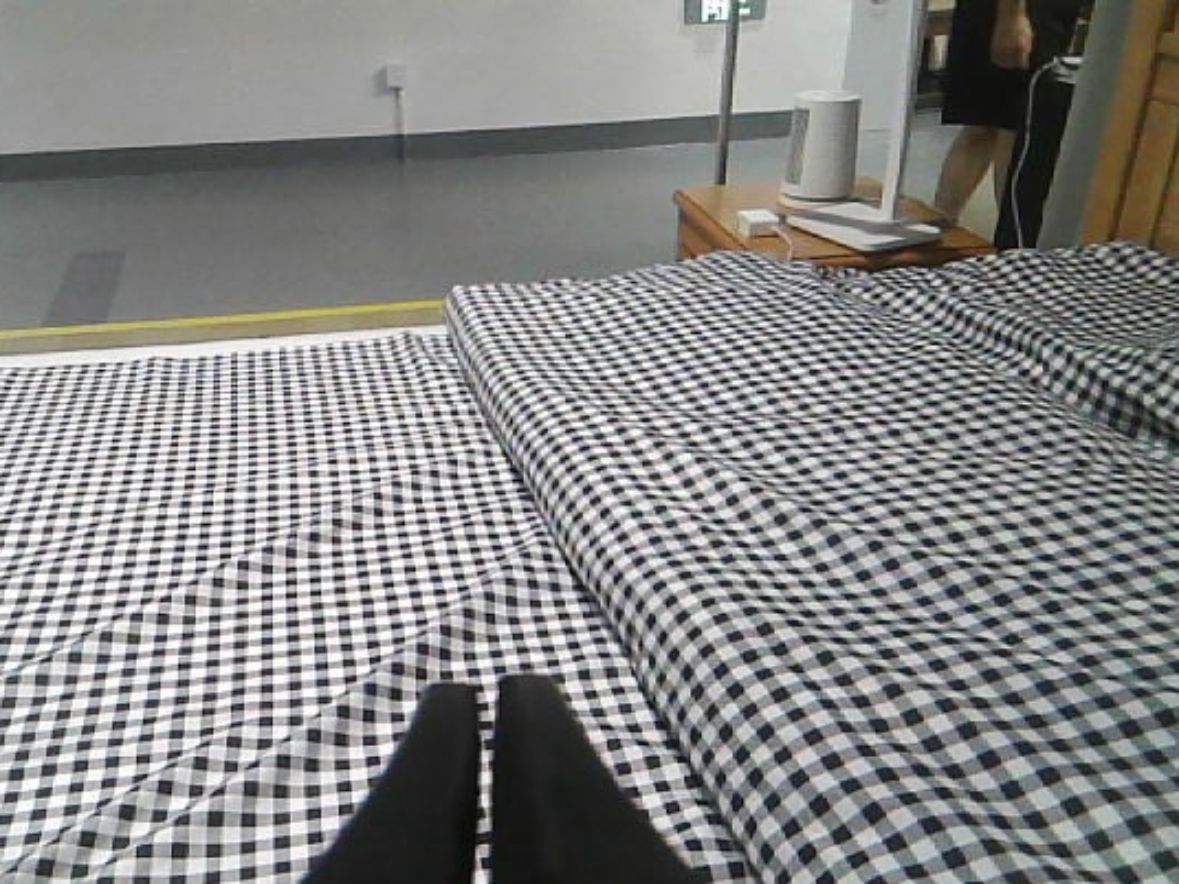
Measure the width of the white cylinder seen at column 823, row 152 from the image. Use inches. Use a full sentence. To grasp the white cylinder seen at column 823, row 152, the gripper must open about 4.5 in.
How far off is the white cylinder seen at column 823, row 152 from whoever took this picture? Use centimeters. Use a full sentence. The range from the camera to the white cylinder seen at column 823, row 152 is 194.6 cm.
